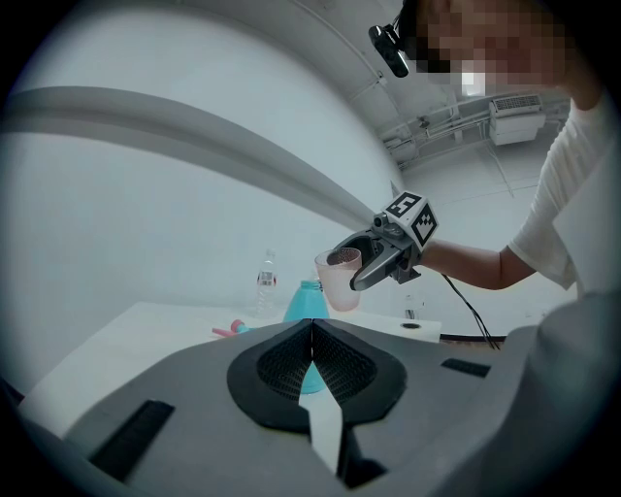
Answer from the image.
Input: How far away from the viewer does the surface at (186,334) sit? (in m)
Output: Around 0.225 meters
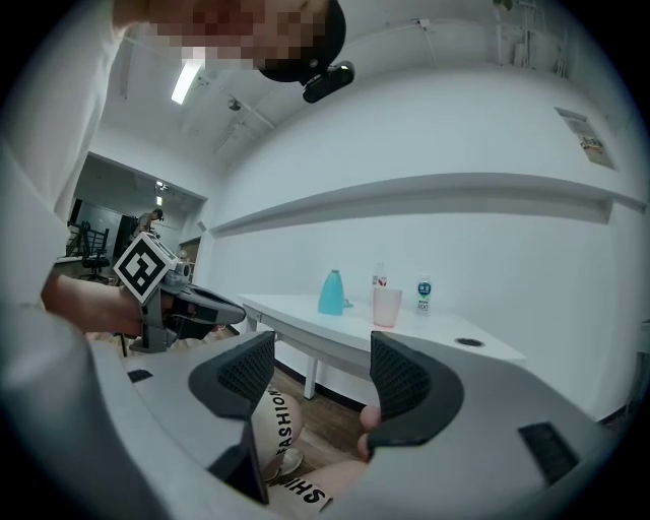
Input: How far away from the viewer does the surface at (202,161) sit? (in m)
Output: Around 2.267 meters
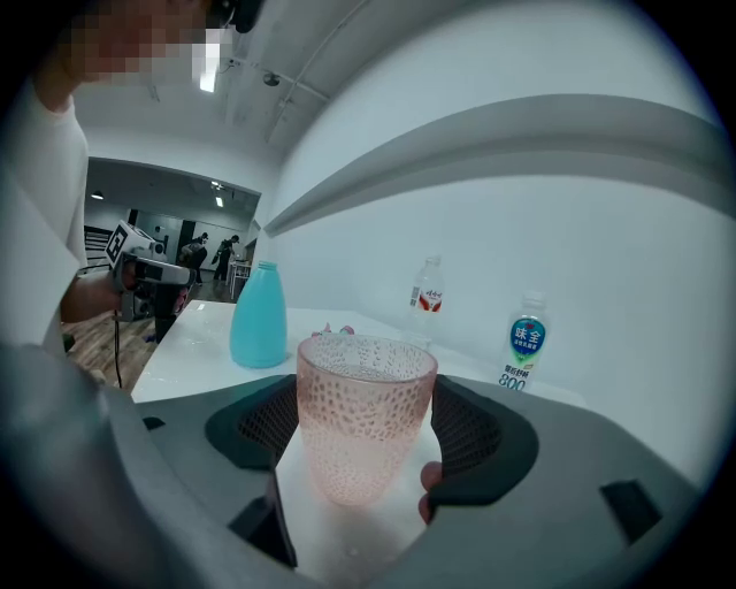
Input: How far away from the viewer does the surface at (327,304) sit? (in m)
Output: Around 1.045 meters
